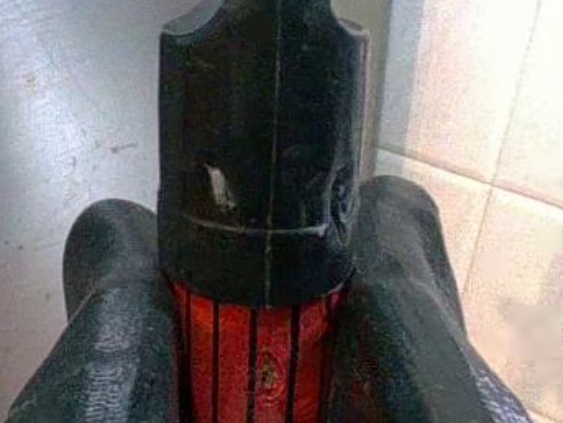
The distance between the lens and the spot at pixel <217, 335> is 8 centimetres.
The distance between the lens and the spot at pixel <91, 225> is 9 centimetres.
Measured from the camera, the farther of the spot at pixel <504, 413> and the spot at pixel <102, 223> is the spot at pixel <102, 223>.
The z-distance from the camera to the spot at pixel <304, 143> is 7 centimetres.
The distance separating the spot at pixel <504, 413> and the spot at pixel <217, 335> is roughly 3 centimetres.
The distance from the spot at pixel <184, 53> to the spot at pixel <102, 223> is 3 centimetres.
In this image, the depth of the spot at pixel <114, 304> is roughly 7 centimetres.
